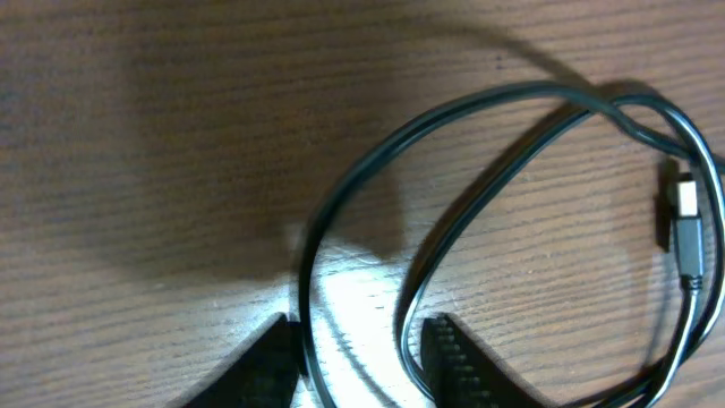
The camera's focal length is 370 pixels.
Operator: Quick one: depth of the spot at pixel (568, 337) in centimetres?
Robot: 13.5 centimeters.
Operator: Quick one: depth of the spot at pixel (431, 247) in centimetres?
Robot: 11.5 centimeters.
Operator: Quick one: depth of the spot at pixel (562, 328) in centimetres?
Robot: 13.3 centimeters.
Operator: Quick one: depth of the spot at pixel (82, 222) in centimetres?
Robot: 9.4 centimeters.
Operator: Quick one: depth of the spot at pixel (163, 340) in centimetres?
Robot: 10.5 centimeters.
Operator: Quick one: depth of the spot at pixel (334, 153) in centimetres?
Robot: 10.2 centimeters.
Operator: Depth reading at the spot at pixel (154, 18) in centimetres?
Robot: 8.6 centimeters.
